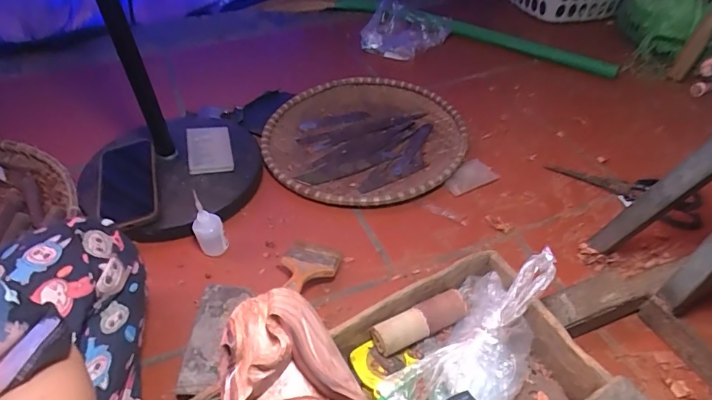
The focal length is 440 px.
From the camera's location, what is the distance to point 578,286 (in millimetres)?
481

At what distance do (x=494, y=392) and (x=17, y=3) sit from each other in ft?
4.15

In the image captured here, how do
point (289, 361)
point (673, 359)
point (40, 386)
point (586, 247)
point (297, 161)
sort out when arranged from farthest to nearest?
1. point (297, 161)
2. point (586, 247)
3. point (673, 359)
4. point (40, 386)
5. point (289, 361)

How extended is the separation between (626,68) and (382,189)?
609 millimetres

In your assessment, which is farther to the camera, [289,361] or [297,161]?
[297,161]

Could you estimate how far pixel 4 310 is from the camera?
260mm

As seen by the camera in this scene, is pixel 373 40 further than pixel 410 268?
Yes

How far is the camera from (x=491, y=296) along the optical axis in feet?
1.37

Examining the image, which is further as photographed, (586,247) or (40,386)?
(586,247)

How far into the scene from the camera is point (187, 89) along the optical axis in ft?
3.29

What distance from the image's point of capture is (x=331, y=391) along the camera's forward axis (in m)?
0.19

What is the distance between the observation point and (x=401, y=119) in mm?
793

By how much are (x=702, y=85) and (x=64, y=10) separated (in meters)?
1.38

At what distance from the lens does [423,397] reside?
38.8 centimetres

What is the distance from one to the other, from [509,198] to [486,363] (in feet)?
1.09

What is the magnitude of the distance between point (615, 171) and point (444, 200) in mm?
286

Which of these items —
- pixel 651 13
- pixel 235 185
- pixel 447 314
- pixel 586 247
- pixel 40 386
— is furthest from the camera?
pixel 651 13

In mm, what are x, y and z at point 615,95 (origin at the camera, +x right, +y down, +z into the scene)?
(503, -203, 862)

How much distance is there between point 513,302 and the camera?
0.41 m

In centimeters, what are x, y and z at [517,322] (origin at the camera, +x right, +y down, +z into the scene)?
(15.1, 11.5, 41.5)

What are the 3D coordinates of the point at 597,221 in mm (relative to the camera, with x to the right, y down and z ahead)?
(334, 30, 613)

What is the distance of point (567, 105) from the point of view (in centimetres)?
81.5

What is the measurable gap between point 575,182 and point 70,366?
2.183ft
